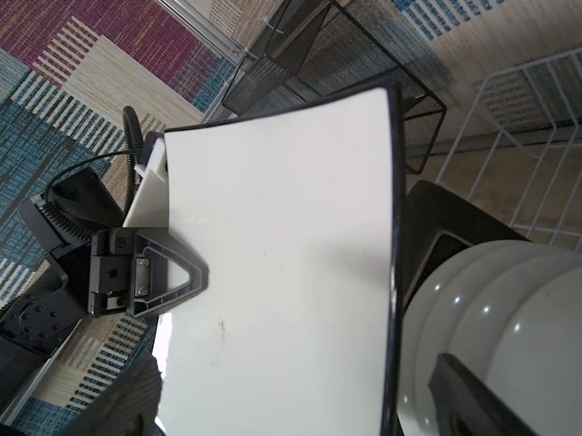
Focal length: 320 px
How far apart, point to point, are the spot at pixel (521, 411) and the spot at pixel (32, 48)?
1. 176 cm
2. 90 cm
3. 345 cm
Answer:
2
How far apart, point to point, are the spot at pixel (329, 144) and the spot at pixel (413, 316)?
1. 9 cm
2. 17 cm
Answer:
2
How far apart, point to point, are the spot at pixel (542, 252) and the spot at pixel (4, 226)?
1. 159 cm
2. 544 cm
3. 86 cm
4. 294 cm
Answer:
3
Please tell me the depth of the spot at pixel (97, 84) as seen from the camera.
1. 68 cm
2. 114 cm
Answer:
1
I need to know which of the spot at pixel (329, 144) and the spot at pixel (413, 316) is farther from the camera.
1. the spot at pixel (413, 316)
2. the spot at pixel (329, 144)
Answer:
1
how far away is the spot at pixel (521, 411) from the camera in this shot
1. 18 cm
2. 171 cm
3. 81 cm
4. 38 cm
Answer:
1
